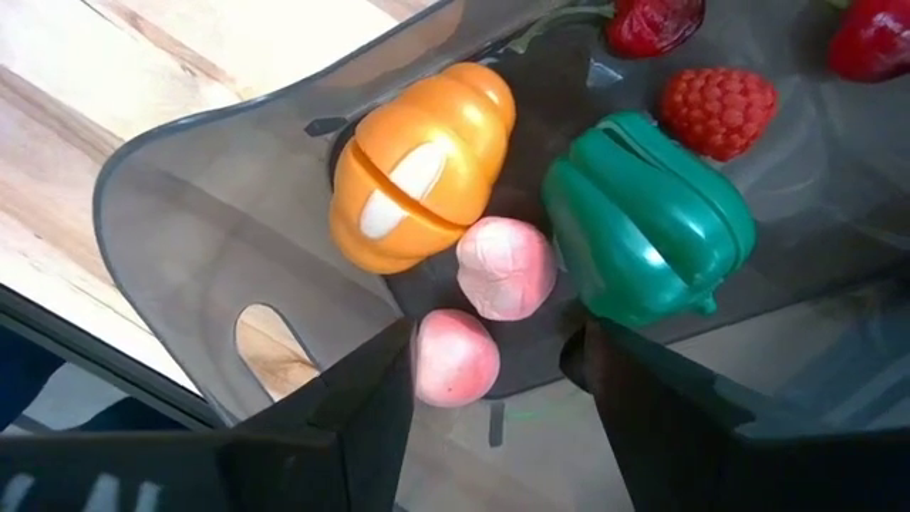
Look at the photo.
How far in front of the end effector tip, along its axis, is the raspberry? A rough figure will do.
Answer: 1 inch
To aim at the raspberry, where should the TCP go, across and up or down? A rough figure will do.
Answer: right: 2 inches and up: 2 inches
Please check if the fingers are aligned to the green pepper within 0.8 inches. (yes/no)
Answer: no
